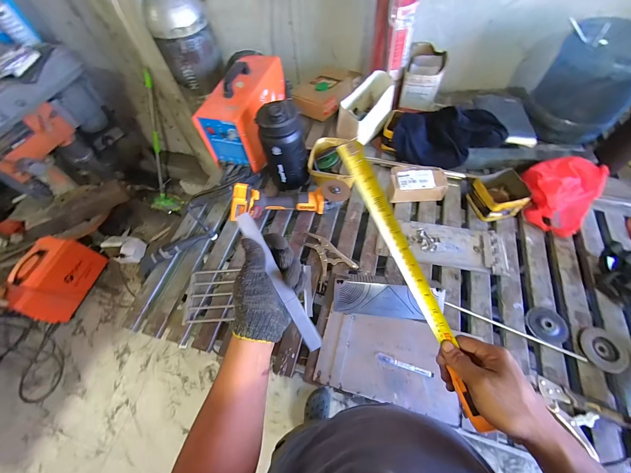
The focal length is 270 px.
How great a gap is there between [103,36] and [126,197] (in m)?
0.844

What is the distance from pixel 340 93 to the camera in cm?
106.8

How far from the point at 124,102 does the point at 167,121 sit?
24.7cm

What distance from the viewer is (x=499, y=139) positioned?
2.712 feet

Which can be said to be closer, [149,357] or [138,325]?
[138,325]

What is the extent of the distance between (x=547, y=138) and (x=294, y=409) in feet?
5.138

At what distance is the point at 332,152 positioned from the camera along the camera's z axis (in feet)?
3.054

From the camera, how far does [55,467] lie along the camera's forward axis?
4.168 ft

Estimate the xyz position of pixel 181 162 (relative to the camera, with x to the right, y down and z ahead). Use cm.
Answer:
(-101.2, -56.2, 202.1)

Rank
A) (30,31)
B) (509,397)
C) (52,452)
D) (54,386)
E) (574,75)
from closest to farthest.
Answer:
1. (509,397)
2. (574,75)
3. (30,31)
4. (52,452)
5. (54,386)

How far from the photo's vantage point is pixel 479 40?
989 millimetres

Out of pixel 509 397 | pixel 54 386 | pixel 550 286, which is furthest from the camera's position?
pixel 54 386

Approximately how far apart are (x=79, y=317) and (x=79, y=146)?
1064 mm

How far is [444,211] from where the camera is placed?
86.0cm

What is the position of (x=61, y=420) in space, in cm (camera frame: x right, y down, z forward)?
(-129.2, 93.5, 136.2)

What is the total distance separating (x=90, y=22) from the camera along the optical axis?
51.83 inches

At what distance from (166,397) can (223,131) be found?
4.579 feet

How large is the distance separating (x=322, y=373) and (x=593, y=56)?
1.242m

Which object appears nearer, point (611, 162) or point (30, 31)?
point (611, 162)

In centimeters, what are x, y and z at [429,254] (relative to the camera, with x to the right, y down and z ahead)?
(33.1, 5.3, 77.6)

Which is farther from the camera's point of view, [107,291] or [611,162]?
[107,291]

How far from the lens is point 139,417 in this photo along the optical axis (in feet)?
4.534

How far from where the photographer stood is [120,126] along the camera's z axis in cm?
169.1
